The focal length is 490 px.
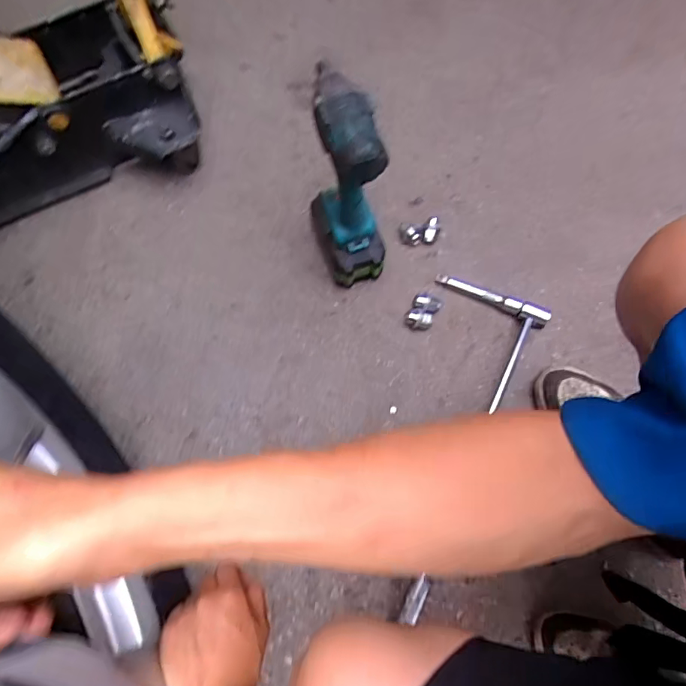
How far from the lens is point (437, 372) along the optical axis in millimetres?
690

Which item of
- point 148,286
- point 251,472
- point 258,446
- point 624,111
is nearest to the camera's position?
point 251,472

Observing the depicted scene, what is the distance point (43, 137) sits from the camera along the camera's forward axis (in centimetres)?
67.6

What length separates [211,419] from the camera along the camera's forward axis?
656 mm

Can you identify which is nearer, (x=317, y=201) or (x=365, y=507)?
(x=365, y=507)

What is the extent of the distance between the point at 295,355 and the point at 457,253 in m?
0.301

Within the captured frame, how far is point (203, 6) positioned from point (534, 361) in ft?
2.390

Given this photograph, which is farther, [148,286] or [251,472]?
[148,286]

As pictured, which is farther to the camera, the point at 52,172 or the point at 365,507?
the point at 52,172

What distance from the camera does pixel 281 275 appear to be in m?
0.736

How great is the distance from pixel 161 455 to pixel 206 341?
16.8cm

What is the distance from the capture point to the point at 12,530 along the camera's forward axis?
0.192 meters

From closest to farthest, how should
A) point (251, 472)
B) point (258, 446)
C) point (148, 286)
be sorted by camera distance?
1. point (251, 472)
2. point (258, 446)
3. point (148, 286)

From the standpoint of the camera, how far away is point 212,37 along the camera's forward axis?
0.804m

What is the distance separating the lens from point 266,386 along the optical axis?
67.7 centimetres

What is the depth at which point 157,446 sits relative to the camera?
638 mm

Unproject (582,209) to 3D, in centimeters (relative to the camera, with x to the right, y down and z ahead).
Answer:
(38.4, -21.5, 78.8)

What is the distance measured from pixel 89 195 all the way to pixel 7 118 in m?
0.142

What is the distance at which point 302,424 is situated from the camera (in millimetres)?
657

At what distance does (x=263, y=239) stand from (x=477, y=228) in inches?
13.22

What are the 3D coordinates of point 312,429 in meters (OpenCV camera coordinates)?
(-0.041, 0.116, 0.659)

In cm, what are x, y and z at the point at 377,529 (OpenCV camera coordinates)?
(1.7, 8.8, 23.2)

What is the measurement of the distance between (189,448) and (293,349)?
192 millimetres
